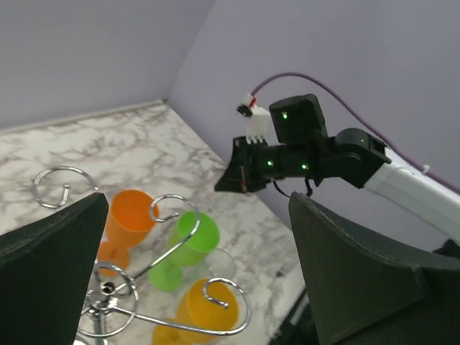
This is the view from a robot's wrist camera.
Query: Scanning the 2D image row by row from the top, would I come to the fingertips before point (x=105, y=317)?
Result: Yes.
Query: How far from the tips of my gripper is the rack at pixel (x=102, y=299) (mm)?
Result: 137 millimetres.
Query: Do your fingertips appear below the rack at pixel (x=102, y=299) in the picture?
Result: No.
